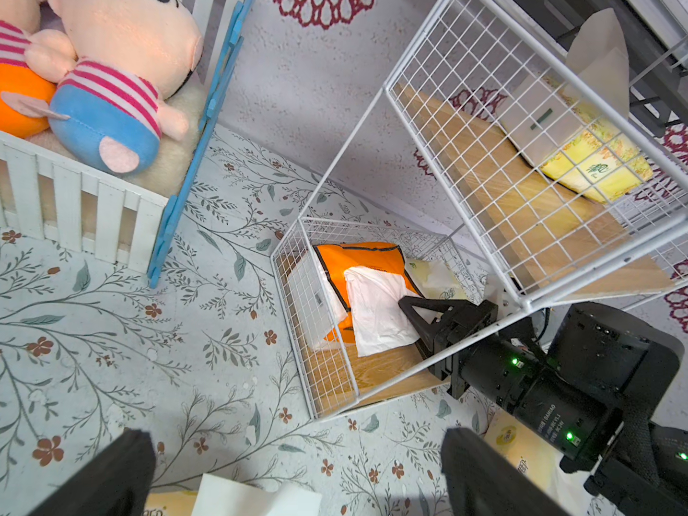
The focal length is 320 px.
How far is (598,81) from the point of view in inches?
12.26

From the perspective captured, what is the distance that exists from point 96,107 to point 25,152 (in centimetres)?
6.1

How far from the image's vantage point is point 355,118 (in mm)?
562

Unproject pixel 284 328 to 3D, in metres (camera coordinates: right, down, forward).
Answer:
(-0.074, 0.080, 0.378)

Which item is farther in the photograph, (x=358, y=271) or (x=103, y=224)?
(x=358, y=271)

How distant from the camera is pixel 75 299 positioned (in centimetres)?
26.3

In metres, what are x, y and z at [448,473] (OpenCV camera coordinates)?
(0.029, 0.058, 0.096)

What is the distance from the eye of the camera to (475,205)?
21.5 centimetres

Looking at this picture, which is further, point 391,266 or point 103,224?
point 391,266

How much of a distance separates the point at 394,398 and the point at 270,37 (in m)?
0.50

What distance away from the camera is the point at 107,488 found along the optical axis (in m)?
0.07

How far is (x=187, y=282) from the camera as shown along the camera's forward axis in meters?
0.34

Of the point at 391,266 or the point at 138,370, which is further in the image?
the point at 391,266

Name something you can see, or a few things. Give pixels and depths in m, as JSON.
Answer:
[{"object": "bright orange tissue pack", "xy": [361, 260], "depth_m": 0.391}]

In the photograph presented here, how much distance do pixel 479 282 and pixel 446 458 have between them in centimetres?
63.1

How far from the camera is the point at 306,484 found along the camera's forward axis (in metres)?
0.30

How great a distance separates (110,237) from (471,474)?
31.7 cm

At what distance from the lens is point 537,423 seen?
0.30 m
